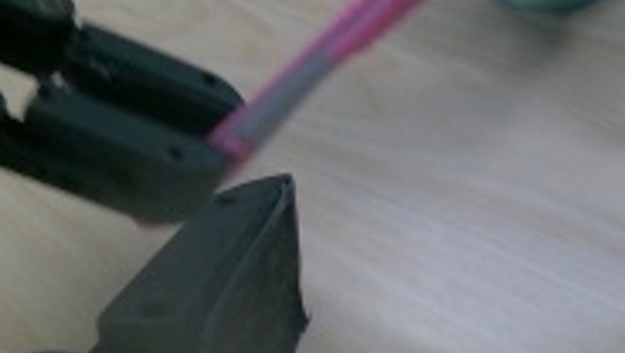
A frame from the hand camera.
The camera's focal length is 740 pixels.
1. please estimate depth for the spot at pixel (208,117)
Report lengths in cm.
roughly 17.6 centimetres
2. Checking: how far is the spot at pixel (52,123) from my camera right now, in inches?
roughly 6.2 inches
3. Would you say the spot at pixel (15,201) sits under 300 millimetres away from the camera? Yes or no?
no
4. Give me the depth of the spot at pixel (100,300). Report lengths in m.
roughly 0.287 metres
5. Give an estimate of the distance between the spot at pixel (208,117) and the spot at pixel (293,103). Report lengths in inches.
roughly 1.1 inches
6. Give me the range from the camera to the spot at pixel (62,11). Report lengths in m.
roughly 0.176 metres
